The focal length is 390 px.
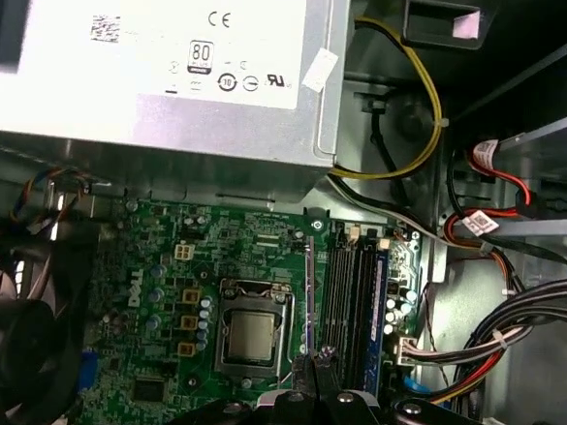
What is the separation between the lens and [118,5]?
13.7 centimetres

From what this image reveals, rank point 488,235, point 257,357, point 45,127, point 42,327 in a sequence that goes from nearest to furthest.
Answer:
point 45,127 → point 42,327 → point 488,235 → point 257,357

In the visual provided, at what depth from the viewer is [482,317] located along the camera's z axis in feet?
0.967

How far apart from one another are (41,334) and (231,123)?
0.134 m

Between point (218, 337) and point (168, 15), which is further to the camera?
point (218, 337)

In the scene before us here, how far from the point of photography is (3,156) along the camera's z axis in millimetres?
175

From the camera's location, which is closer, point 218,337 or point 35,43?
point 35,43

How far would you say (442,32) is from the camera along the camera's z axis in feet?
0.488

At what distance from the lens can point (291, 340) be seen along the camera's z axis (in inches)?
10.61

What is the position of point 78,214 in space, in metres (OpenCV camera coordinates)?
(-0.128, 0.001, 0.239)

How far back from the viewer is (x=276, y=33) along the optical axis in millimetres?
139

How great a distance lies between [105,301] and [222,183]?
0.130 metres

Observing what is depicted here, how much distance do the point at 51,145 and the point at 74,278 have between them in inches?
3.46

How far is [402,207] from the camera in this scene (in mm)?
283

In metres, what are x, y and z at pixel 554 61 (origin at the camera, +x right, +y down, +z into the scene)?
(0.135, -0.075, 0.188)

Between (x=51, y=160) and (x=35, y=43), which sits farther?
(x=51, y=160)

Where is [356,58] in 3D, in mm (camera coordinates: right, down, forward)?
(49, -104, 260)

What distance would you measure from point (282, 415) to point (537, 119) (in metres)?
0.195

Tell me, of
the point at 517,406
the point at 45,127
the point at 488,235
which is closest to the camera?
the point at 45,127

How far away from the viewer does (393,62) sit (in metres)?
0.256

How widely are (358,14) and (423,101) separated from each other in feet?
0.387

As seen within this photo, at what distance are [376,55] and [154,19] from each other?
0.158 metres

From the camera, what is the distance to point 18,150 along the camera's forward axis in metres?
0.167
